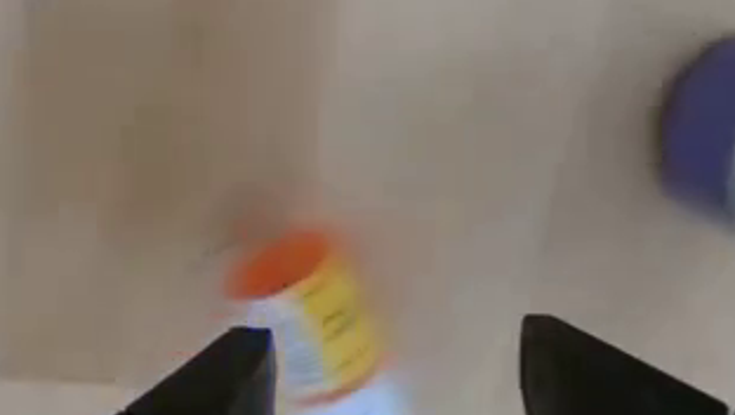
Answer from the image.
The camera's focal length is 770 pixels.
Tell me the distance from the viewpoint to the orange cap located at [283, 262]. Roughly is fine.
12 cm

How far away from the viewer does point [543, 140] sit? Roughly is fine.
13 cm

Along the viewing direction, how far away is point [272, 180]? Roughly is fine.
12 cm

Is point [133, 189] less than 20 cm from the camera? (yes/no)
yes

